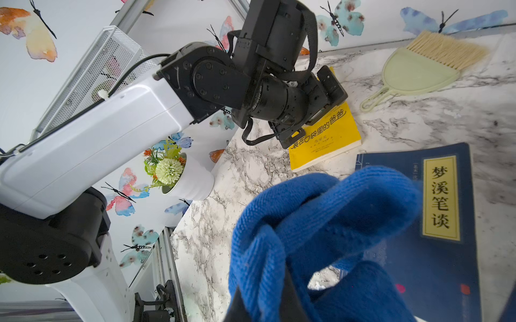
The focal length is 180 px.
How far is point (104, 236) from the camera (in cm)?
23.5
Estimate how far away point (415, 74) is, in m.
0.309
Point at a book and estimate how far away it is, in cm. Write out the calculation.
Pixel: (332, 136)
Opposite edges: (288, 150), (354, 122)
Span in the image = √((354 - 288)² + (150 - 122)²) = 72 px
True span ≈ 14.0 cm
Distance from the camera = focal length · true span / span in the image = 180 · 14.0 / 72 = 35.0 cm
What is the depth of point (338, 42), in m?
0.493
